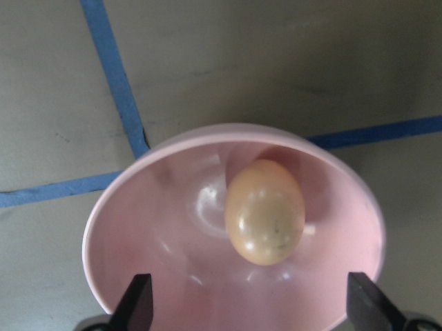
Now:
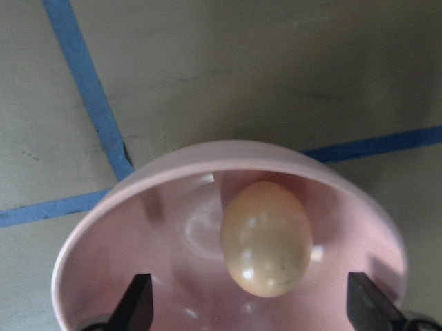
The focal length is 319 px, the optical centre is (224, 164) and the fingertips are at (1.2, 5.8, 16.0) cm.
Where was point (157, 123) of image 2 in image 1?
[173, 111]
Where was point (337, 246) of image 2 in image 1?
[328, 222]
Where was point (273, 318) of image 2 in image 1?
[272, 290]
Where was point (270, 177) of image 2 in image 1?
[268, 156]
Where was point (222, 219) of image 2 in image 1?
[226, 197]
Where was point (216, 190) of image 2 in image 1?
[222, 172]
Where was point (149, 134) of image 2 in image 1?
[165, 120]
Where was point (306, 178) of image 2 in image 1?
[300, 152]
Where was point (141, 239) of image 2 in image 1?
[155, 213]
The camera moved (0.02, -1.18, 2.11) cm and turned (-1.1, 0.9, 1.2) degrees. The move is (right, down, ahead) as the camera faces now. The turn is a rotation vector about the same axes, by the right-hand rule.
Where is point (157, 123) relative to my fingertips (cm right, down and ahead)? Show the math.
In image 1: (173, 111)
Lens distortion: small
Corrected for the turn = (173, 111) rotated by (1.1, -0.9, -1.2) degrees = (166, 106)
Shift in y = 106 - 123 = -17 px
Pixels from centre = 106 - 164 = -58 px
Depth = (focal length * move down - pixels from centre * move ahead) / shift = (319 * (-1.18) - (-58) * 2.11) / (-17) = (-376.42 - (-122.38)) / (-17) = -254.04 / (-17) = 14.9 cm
Right of the camera = (x - centre x) * depth / focal length = (157 - 224) * 14.9 / 319 = -3.1 cm
Down from the camera = (y - centre y) * depth / focal length = (123 - 164) * 14.9 / 319 = -1.9 cm
From the fingertips = (right, down, depth) - fingertips = (-3.1, -1.9, 14.9) - (1.2, 5.8, 16.0) = (-4.3, -7.7, -1.1) cm
Is that point where the fingertips would close? no
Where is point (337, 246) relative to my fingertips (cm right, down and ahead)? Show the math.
In image 1: (328, 222)
Lens distortion: small
Corrected for the turn = (328, 222) rotated by (1.1, -0.9, -1.2) degrees = (323, 213)
Shift in y = 213 - 246 = -33 px
Pixels from centre = 213 - 164 = 49 px
Depth = (focal length * move down - pixels from centre * move ahead) / shift = (319 * (-1.18) - 49 * 2.11) / (-33) = (-376.42 - 103.39) / (-33) = -479.81 / (-33) = 14.5 cm
Right of the camera = (x - centre x) * depth / focal length = (337 - 224) * 14.5 / 319 = 5.1 cm
Down from the camera = (y - centre y) * depth / focal length = (246 - 164) * 14.5 / 319 = 3.7 cm
From the fingertips = (right, down, depth) - fingertips = (5.1, 3.7, 14.5) - (1.2, 5.8, 16.0) = (3.9, -2.1, -1.5) cm
Is that point where the fingertips would close? no
